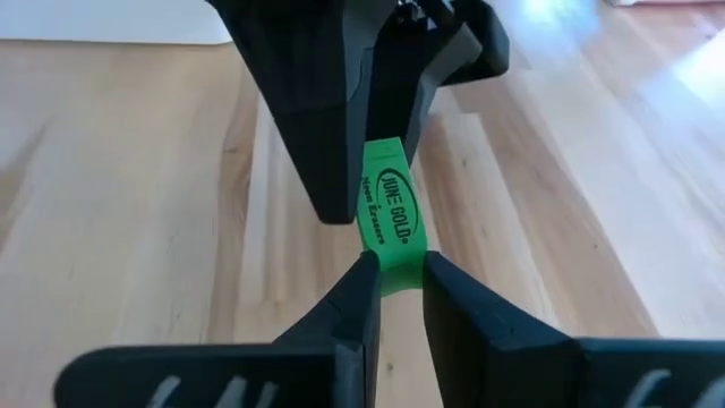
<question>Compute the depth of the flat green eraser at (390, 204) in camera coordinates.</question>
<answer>about 11.0cm</answer>
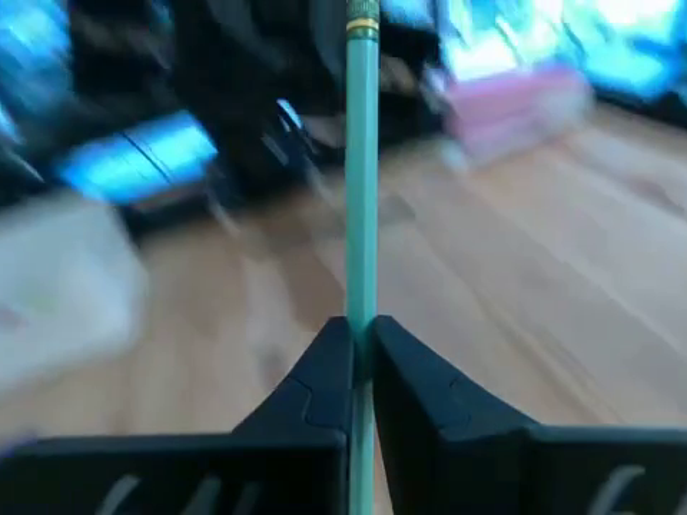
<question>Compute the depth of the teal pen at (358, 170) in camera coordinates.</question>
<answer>about 10.2cm</answer>
